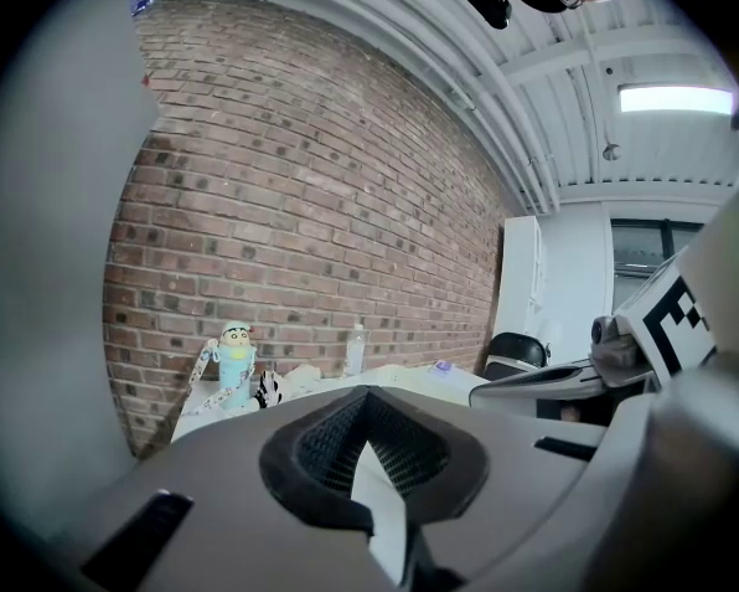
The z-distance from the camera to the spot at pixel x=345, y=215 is 25.3 in.
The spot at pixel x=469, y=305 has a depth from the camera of 46.8 in.
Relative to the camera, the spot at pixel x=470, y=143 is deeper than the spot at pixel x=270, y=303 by 23.2 in.
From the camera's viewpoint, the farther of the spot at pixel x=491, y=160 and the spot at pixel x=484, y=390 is the spot at pixel x=491, y=160.
